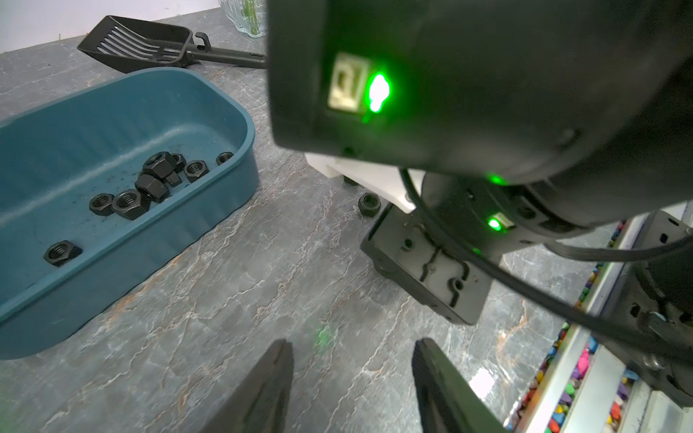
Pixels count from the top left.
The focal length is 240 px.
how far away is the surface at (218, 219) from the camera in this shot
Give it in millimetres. 224 mm
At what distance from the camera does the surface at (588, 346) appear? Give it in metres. 0.209 m
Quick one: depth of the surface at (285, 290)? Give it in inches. 8.2 in
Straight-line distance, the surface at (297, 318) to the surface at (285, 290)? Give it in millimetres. 25 mm
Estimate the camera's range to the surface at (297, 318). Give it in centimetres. 19.7 cm
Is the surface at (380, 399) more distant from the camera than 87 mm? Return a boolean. true
